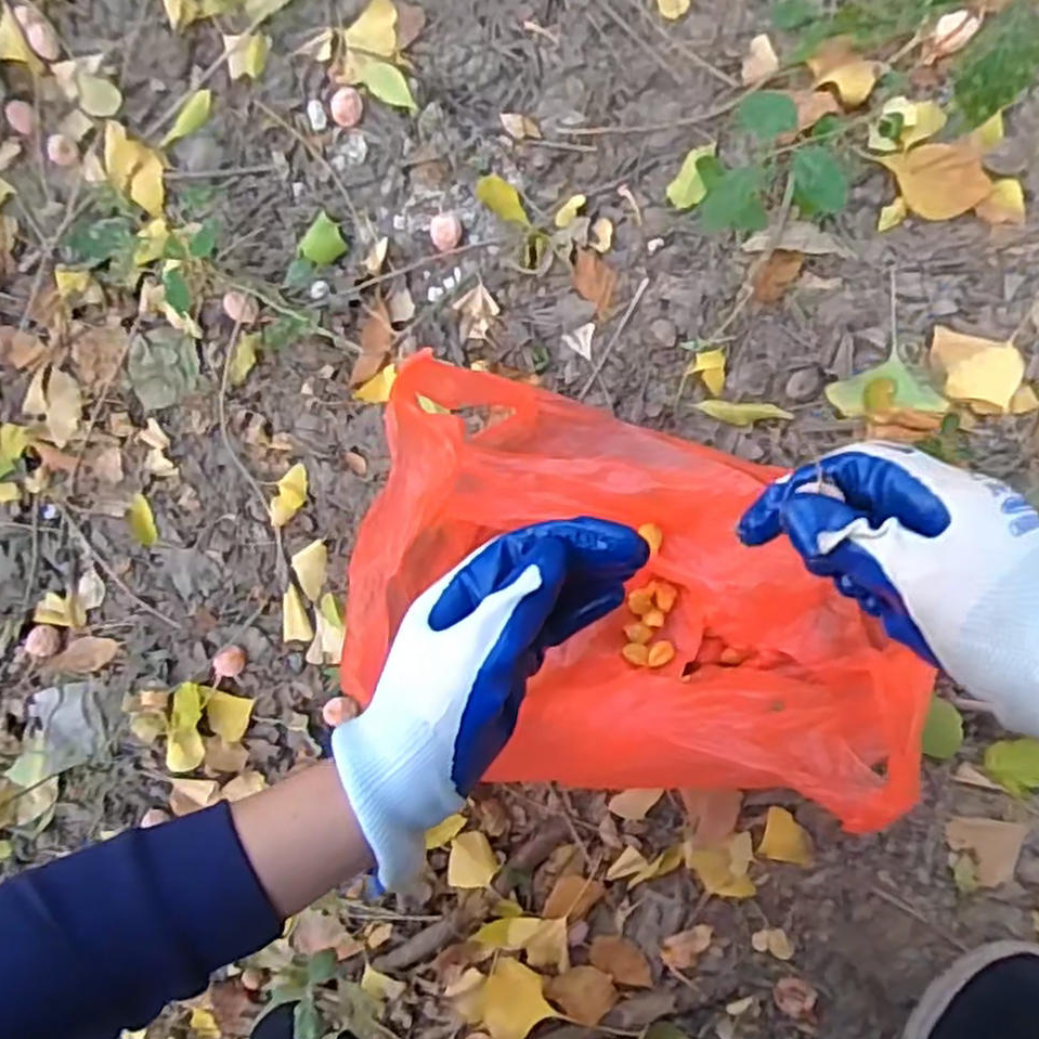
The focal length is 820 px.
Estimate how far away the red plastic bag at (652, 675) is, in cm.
47.4
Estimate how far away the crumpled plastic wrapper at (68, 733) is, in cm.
61.6
